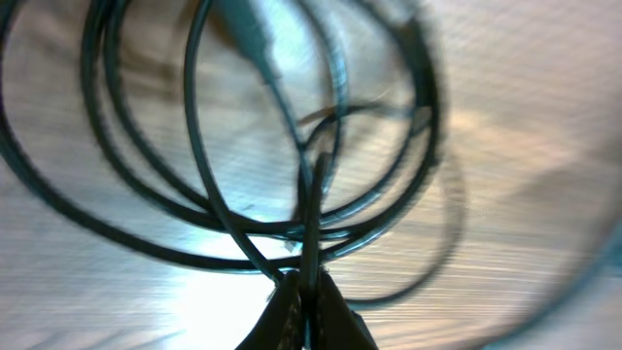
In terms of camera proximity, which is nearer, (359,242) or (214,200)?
(214,200)

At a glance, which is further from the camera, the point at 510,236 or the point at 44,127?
the point at 510,236

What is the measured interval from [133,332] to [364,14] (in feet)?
0.707

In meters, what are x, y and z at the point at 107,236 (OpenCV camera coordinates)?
(-0.101, 0.030, 0.155)

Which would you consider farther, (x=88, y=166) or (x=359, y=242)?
(x=359, y=242)

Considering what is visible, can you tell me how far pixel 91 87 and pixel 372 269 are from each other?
189 millimetres

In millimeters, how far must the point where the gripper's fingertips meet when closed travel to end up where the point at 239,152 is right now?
82

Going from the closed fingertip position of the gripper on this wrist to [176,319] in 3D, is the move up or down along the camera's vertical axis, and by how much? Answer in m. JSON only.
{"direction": "down", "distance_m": 0.054}

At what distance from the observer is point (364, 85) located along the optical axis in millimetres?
157

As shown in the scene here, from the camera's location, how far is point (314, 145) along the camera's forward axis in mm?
164

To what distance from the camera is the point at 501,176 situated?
0.699 ft

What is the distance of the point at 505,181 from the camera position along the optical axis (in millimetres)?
216

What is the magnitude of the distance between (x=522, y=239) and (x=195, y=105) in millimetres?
262

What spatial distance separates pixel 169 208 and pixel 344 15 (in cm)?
12.3

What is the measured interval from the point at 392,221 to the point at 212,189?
0.114 metres

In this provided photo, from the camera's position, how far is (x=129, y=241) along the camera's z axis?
159mm

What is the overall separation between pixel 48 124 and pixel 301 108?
10.6 centimetres

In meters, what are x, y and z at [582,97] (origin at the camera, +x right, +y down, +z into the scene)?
(0.174, -0.050, 0.201)

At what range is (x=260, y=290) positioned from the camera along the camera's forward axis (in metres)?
0.199

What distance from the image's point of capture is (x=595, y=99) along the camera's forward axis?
20.5cm

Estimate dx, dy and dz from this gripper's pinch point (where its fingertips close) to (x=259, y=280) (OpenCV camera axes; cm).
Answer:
(-3.1, 3.1, 9.9)

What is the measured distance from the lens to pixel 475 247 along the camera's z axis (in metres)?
0.240

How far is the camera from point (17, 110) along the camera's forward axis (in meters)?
0.122

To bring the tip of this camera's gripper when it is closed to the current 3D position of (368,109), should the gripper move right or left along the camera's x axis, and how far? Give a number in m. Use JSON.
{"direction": "right", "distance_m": 0.030}

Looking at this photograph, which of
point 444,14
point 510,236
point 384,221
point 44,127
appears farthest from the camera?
point 510,236

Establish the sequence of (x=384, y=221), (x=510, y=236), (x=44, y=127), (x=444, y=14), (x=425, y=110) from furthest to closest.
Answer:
(x=510, y=236) > (x=384, y=221) > (x=425, y=110) > (x=444, y=14) > (x=44, y=127)

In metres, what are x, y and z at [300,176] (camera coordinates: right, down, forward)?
(-0.006, 0.000, 0.170)
